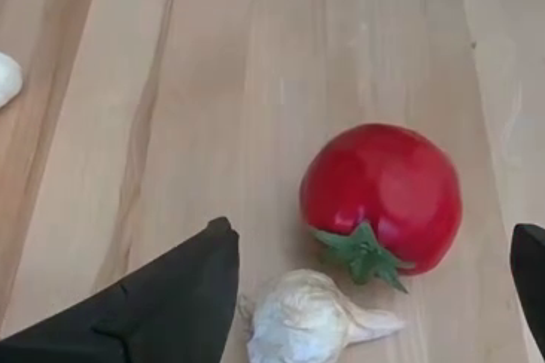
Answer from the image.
1. Is the glossy red tomato at (381, 200) more or less of a hazard to an arm working on the left side of the view than to one on the right?
less
2. With y pointing up, when moving the mouse from the glossy red tomato at (381, 200) to the garlic bulb, is the vertical offset negative or positive?
negative
3. Which side of centre, right or left, is the only one the glossy red tomato at (381, 200) is absent from?
left
